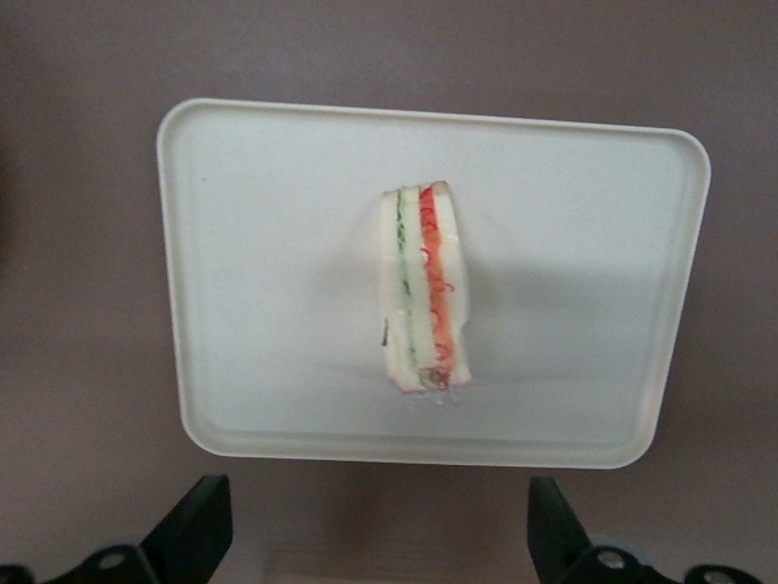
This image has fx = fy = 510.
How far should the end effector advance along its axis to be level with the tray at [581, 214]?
The tray at [581, 214] is 8.6 inches ahead.
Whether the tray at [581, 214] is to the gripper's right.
yes
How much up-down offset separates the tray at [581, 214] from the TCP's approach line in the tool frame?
Go 3.7 inches up.
